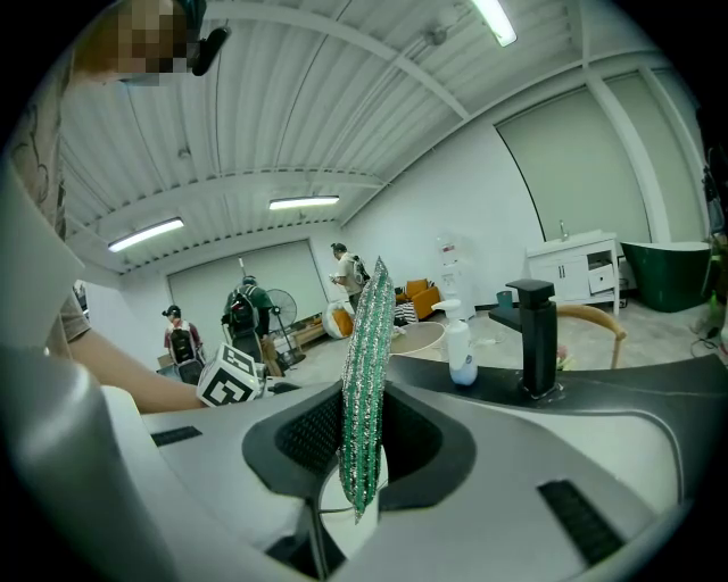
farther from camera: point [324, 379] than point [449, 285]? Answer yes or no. no
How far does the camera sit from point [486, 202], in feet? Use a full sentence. As far as I can tell, point [486, 202] is 6 ft from the camera.
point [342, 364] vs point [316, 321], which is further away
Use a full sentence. Of the two, point [342, 364] and point [316, 321], the farther is point [316, 321].
